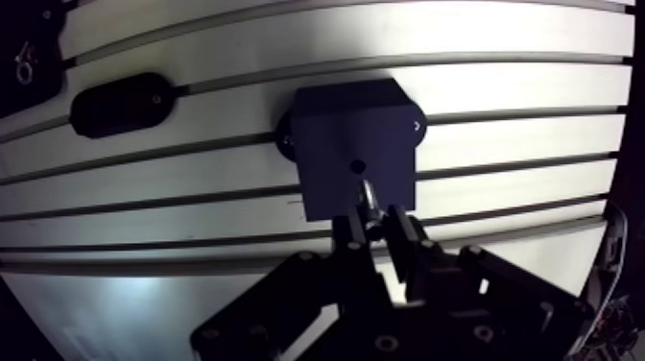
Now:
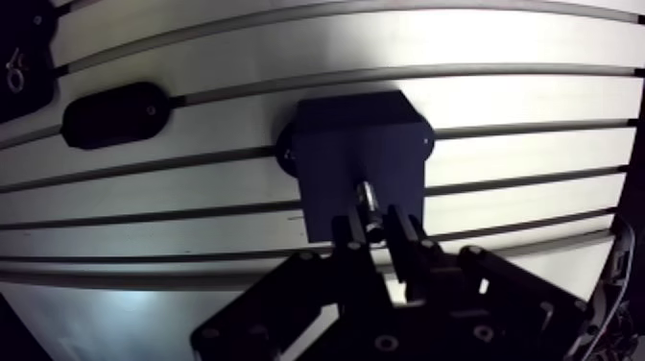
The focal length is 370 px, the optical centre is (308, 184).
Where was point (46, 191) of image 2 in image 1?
[52, 180]
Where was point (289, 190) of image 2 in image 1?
[288, 175]
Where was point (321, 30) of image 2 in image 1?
[318, 21]
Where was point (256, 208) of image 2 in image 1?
[257, 193]
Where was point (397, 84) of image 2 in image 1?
[390, 72]
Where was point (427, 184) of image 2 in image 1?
[418, 169]
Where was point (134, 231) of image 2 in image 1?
[139, 218]
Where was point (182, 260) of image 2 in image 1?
[185, 246]
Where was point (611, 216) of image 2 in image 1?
[604, 202]
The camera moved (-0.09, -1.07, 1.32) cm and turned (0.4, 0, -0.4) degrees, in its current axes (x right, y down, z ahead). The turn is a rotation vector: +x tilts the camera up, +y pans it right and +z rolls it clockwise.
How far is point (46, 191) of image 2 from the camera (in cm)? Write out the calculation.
In image 1: (52, 180)
Lens distortion: too large to triangulate
Estimated depth ≈ 31.1 cm
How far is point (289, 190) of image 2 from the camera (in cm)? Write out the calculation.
In image 1: (288, 175)
Lens distortion: small
Without the rotation = (288, 175) rotated by (-0.4, 0, 0.4) degrees = (288, 177)
Parallax in y = 177 - 190 = -13 px
Pixels from centre = 177 - 184 = -7 px
Depth = (focal length * move down - pixels from centre * move ahead) / parallax = (370 * (-1.07) - (-7) * 1.32) / (-13) = (-395.9 - (-9.24)) / (-13) = -386.66 / (-13) = 29.7 cm
